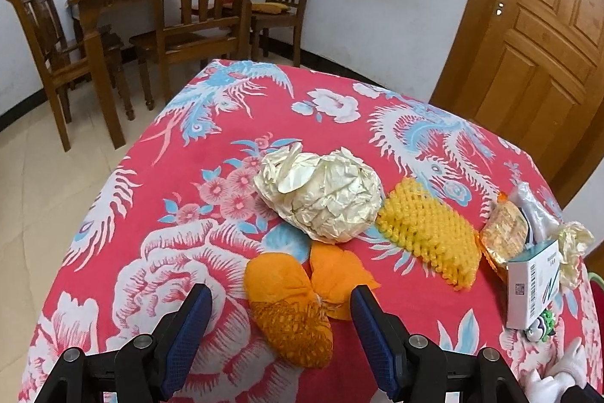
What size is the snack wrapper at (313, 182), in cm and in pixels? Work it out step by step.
Actual span ≈ 6.5 cm
Edges: (269, 153), (373, 223)
Span in the image = √((373 - 269)² + (223 - 153)²) = 125 px
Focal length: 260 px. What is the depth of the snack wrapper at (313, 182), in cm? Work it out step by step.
Depth = focal length × actual span / span in the image = 260 × 6.5 / 125 = 13.5 cm
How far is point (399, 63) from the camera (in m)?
1.21
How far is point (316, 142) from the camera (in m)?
0.22
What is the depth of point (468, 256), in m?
0.15
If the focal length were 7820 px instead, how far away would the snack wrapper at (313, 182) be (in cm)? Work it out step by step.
Depth = focal length × actual span / span in the image = 7820 × 6.5 / 125 = 406.6 cm
